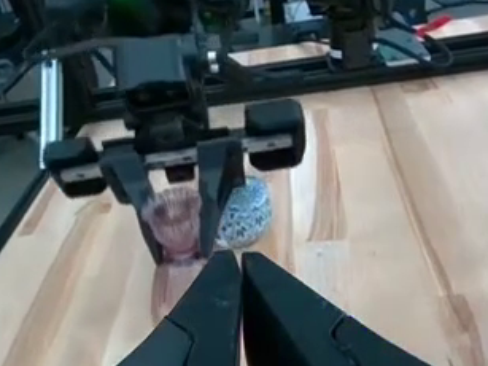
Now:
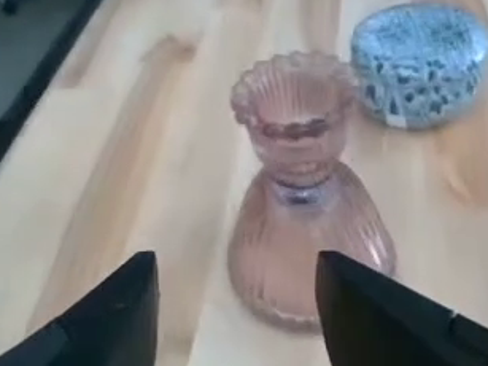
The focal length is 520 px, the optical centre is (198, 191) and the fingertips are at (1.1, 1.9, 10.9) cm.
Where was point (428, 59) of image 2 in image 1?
[230, 207]
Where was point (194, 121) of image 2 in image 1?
[106, 252]
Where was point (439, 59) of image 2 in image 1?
[236, 206]
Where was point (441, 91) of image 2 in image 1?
[240, 224]
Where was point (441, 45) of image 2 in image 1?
[238, 199]
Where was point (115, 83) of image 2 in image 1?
[57, 230]
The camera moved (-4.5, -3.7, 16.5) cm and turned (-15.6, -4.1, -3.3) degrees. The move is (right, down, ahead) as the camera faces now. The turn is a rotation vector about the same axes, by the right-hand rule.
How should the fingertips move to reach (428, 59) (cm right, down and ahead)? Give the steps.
Match in image 1: (230, 207)
Lens distortion: small
Corrected for the turn = (230, 207) rotated by (15.6, 4.1, 3.3) degrees = (272, 66)
Parallax in x = 272 - 428 = -156 px
Pixels from centre = 272 - 198 = 74 px
Depth = (focal length · move right - pixels from centre · move ahead) / parallax = (520 · (-4.5) - 74 · 16.5) / (-156) = (-2340 - 1221) / (-156) = -3561 / (-156) = 22.8 cm
Right of the camera = (x - centre x) · depth / focal length = (428 - 198) · 22.8 / 520 = 10.1 cm
Down from the camera = (y - centre y) · depth / focal length = (59 - 191) · 22.8 / 520 = -5.8 cm
From the fingertips = (right, down, depth) - fingertips = (10.1, -5.8, 22.8) - (1.1, 1.9, 10.9) = (9.0, -7.7, 11.9) cm
Would the fingertips close on that exact spot? no
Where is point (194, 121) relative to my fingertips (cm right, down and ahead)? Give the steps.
Match in image 1: (106, 252)
Lens distortion: small
Corrected for the turn = (106, 252) rotated by (15.6, 4.1, 3.3) degrees = (144, 105)
Parallax in x = 144 - 194 = -50 px
Pixels from centre = 144 - 198 = -54 px
Depth = (focal length · move right - pixels from centre · move ahead) / parallax = (520 · (-4.5) - (-54) · 16.5) / (-50) = (-2340 - (-891)) / (-50) = -1449 / (-50) = 29.0 cm
Right of the camera = (x - centre x) · depth / focal length = (194 - 198) · 29.0 / 520 = -0.2 cm
Down from the camera = (y - centre y) · depth / focal length = (121 - 191) · 29.0 / 520 = -3.9 cm
From the fingertips = (right, down, depth) - fingertips = (-0.2, -3.9, 29.0) - (1.1, 1.9, 10.9) = (-1.3, -5.8, 18.1) cm
Would the fingertips close on that exact spot? no
